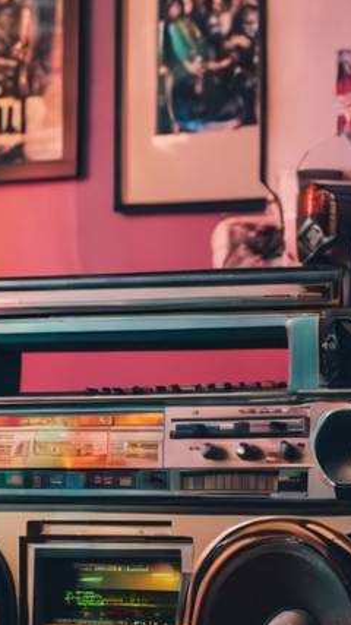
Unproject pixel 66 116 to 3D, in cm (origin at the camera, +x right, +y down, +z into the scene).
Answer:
(-17, -31, 251)

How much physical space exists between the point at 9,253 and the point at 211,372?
41 cm

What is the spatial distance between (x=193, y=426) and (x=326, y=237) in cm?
37

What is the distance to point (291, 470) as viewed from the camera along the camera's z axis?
68.8 inches

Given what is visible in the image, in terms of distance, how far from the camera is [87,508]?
1.85m

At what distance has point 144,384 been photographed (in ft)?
7.92

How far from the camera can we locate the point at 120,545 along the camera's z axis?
1.83m

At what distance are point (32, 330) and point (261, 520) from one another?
15.4 inches

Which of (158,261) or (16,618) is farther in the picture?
(158,261)

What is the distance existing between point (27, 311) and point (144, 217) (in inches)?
21.2

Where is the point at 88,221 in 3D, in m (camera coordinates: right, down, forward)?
(-0.14, -0.14, 2.49)

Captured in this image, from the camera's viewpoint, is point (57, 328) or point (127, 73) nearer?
point (57, 328)

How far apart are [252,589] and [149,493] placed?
0.55 ft

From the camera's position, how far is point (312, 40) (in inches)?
91.6

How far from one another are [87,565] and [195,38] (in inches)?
36.7

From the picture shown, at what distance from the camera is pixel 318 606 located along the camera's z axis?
1.69m

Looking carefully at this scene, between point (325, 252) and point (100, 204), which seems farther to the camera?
point (100, 204)

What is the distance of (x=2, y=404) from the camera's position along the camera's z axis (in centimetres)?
190

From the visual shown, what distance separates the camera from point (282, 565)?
1721 mm

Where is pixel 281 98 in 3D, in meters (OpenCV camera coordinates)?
(0.15, -0.31, 2.34)

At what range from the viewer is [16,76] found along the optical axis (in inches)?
100
